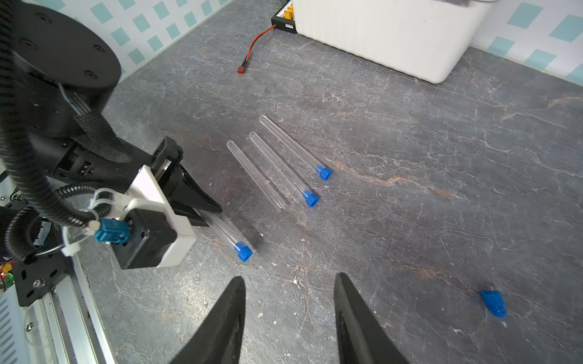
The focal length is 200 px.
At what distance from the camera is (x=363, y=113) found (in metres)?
0.35

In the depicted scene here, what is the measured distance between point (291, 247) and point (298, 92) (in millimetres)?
264

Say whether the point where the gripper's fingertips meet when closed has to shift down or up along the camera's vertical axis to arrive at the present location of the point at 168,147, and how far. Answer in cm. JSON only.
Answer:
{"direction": "up", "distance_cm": 7.9}

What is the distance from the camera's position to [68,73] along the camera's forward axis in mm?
128

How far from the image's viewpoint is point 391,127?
327 millimetres

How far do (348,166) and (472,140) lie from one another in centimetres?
18.3

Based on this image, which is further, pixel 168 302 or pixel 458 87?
pixel 458 87

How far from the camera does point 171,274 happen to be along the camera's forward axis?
0.918 ft

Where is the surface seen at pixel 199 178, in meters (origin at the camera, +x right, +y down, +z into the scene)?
(-0.146, 0.003, 0.339)

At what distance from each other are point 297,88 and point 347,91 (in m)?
0.09

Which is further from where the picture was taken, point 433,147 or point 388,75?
point 388,75

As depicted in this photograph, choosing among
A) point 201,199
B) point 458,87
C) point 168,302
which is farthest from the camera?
point 458,87

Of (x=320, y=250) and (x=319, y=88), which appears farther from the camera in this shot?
(x=319, y=88)

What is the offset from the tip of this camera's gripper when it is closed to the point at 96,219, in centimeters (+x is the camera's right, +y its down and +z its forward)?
(-12.6, -2.4, 3.8)

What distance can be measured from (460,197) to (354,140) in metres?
0.15

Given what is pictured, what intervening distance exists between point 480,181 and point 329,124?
0.22m

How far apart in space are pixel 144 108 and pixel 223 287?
38.4 centimetres

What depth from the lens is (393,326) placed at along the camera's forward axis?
0.732 feet

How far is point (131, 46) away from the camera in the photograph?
526 millimetres

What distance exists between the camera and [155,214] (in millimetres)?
157

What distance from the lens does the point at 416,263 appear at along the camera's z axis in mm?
245

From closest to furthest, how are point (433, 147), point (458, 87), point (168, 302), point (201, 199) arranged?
point (201, 199) → point (168, 302) → point (433, 147) → point (458, 87)

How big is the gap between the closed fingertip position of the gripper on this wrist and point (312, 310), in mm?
176

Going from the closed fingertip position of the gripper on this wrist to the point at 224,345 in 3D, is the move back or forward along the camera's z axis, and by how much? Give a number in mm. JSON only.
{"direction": "back", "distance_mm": 33}

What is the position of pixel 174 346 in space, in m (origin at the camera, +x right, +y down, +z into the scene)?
(-0.134, 0.190, 0.245)

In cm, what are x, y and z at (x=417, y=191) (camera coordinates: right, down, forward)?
(18.0, 1.9, 28.0)

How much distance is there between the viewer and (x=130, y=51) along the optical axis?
20.86 inches
